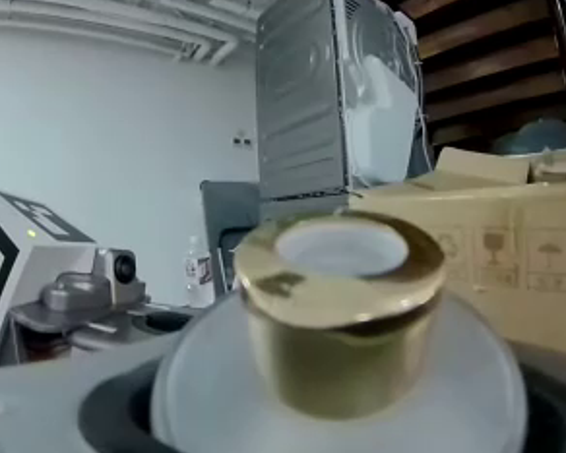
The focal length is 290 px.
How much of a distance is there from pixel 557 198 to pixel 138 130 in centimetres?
258.7

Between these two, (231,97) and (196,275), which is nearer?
(196,275)

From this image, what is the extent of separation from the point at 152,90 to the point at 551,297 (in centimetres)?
275.1

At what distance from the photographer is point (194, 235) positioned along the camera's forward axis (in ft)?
8.090

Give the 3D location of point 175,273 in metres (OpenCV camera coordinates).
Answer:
(-0.864, 0.386, 2.372)

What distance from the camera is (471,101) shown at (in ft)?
5.765

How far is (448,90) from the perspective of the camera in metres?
1.794

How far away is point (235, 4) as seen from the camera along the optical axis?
5.932ft

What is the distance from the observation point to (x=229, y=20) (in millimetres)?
1944

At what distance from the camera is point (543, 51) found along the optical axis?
112.2cm

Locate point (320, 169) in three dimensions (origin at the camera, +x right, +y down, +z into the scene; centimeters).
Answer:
(11.6, -18.0, 90.5)

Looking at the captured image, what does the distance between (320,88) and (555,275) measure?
0.841m

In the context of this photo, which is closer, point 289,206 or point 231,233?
point 289,206

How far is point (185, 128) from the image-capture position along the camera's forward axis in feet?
7.985

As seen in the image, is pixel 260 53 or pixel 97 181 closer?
pixel 260 53

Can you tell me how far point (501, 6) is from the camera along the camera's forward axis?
1.104 metres

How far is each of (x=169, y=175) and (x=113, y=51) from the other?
115.1 cm
